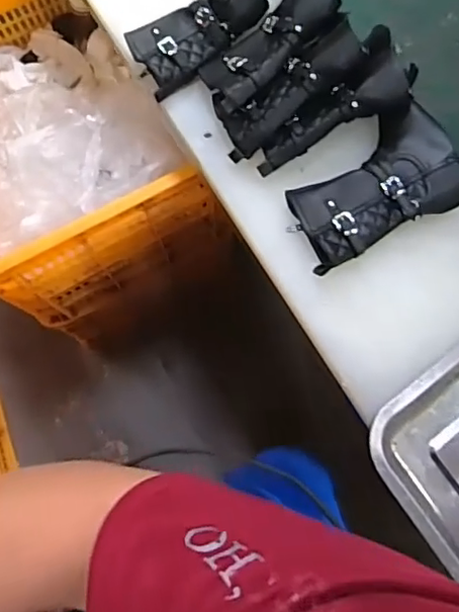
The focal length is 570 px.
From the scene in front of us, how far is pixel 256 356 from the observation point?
1.306 m

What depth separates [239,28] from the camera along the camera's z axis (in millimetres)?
643

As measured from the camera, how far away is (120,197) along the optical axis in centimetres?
77.0

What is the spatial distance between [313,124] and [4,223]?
0.484 metres

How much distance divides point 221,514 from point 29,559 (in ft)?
0.302

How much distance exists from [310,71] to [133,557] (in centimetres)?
47.0

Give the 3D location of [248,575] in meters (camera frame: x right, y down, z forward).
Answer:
(0.007, 0.103, 0.275)

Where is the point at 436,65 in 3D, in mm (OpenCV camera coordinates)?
(300, -346, 770)

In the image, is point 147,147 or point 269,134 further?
point 147,147

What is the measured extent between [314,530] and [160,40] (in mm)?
547

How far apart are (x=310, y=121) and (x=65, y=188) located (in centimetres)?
40.0

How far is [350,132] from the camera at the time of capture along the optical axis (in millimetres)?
647

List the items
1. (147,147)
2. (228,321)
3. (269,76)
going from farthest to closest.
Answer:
(228,321), (147,147), (269,76)

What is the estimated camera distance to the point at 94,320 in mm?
1394

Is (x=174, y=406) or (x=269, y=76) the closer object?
(x=269, y=76)

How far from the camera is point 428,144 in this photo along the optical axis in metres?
0.616

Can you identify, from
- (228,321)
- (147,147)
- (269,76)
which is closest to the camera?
(269,76)

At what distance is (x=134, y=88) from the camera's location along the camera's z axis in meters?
0.814

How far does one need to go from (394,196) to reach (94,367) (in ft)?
3.159

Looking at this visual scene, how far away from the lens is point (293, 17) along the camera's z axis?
58.0cm

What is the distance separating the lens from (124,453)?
1.394 metres

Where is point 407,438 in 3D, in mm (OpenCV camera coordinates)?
(167, 113, 599)

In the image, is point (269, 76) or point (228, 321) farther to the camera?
point (228, 321)
